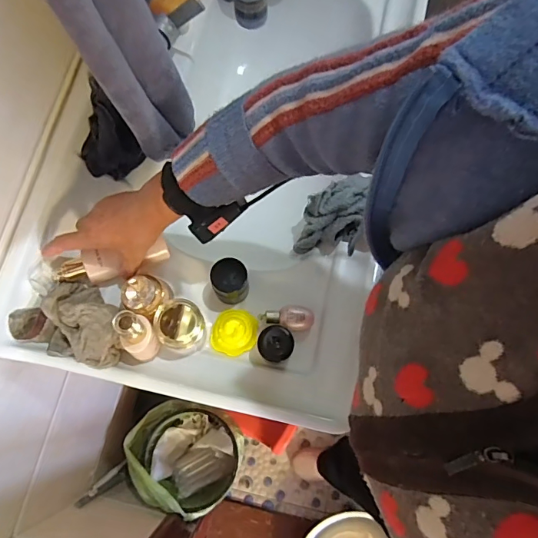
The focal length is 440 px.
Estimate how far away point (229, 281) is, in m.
0.571
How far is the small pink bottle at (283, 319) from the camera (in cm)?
60.1
